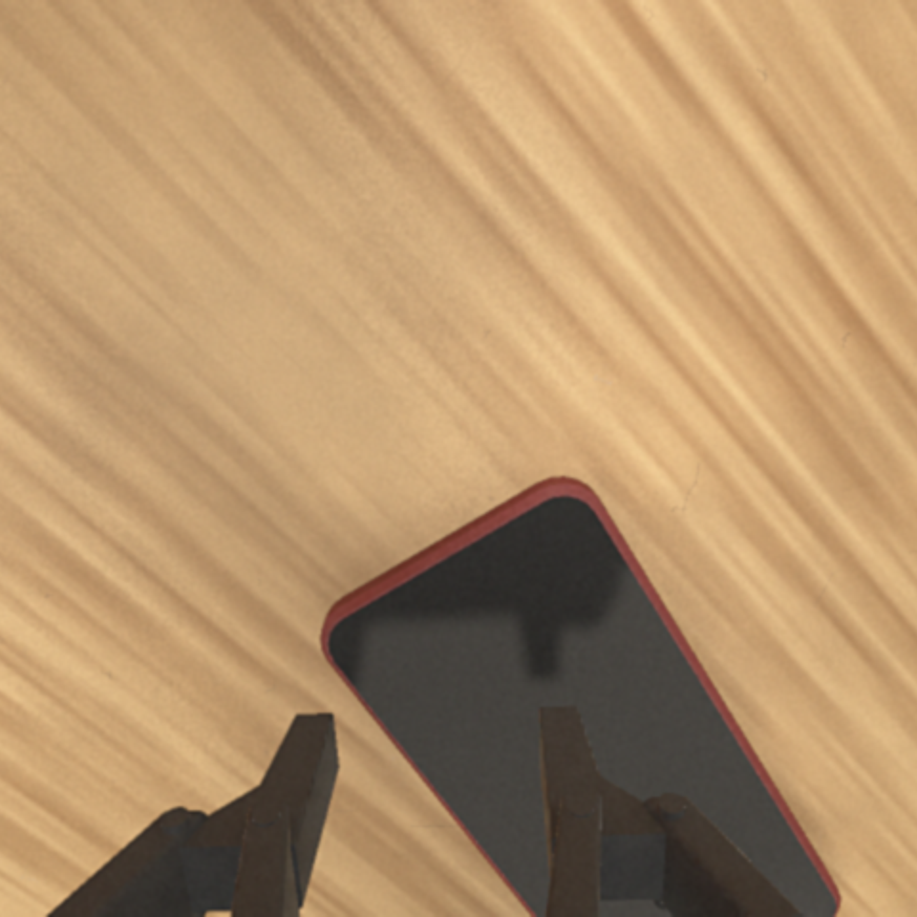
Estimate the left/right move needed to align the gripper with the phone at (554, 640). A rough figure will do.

25 millimeters to the right.

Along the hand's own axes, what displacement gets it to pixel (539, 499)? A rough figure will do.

21 millimeters to the right; 46 millimeters up; 16 millimeters forward.

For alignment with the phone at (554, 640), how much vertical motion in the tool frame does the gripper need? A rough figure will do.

13 millimeters up.

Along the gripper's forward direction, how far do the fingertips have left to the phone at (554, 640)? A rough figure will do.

Around 16 millimeters.

